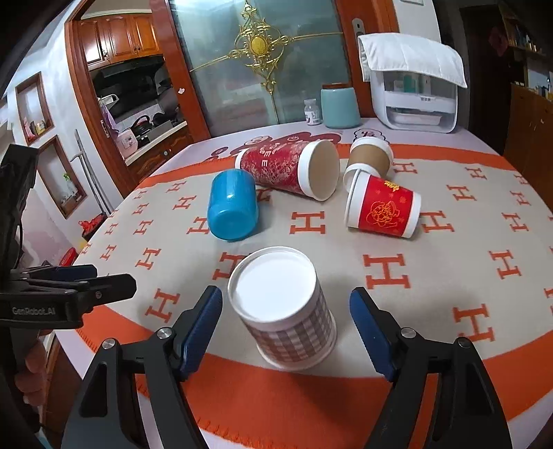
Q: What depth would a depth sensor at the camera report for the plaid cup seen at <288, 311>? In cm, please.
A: 10.6 centimetres
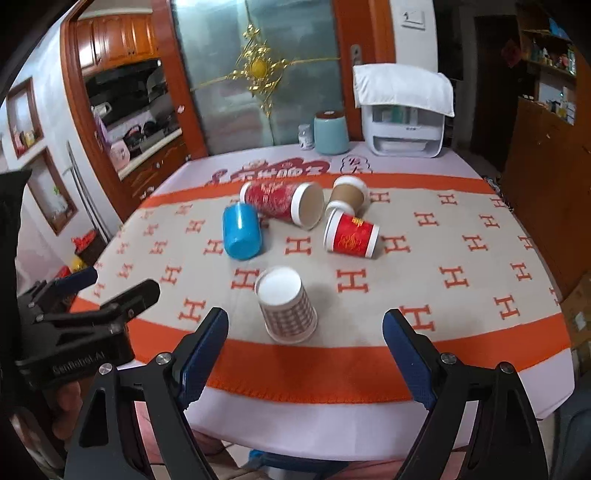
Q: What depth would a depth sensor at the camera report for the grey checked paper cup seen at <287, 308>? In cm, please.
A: 24.1 centimetres
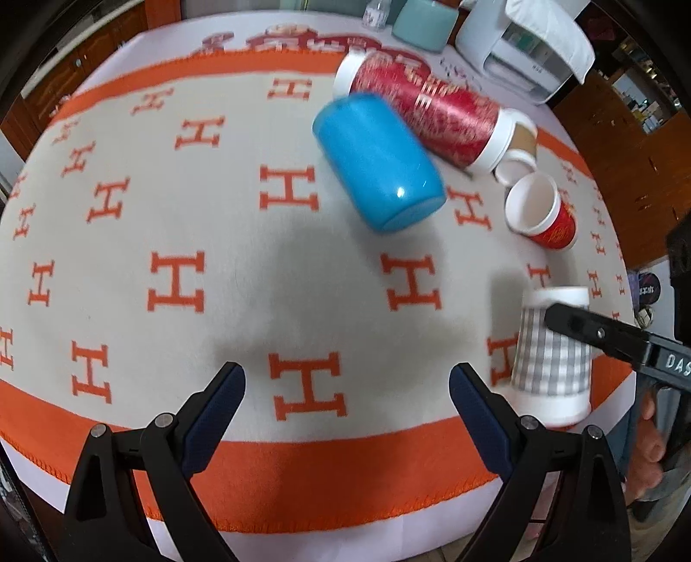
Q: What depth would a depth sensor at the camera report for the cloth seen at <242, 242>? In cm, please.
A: 17.8 centimetres
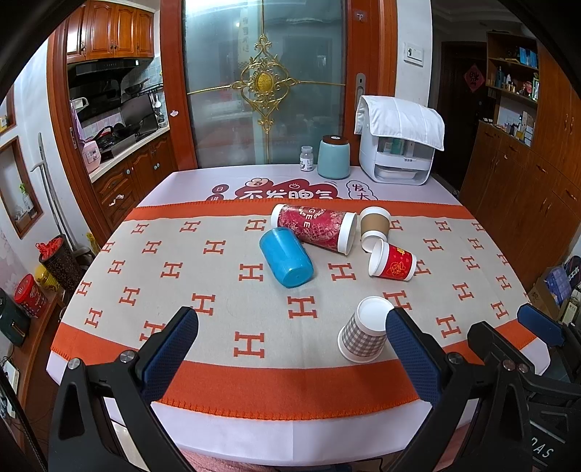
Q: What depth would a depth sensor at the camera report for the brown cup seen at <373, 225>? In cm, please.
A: 44.0 centimetres
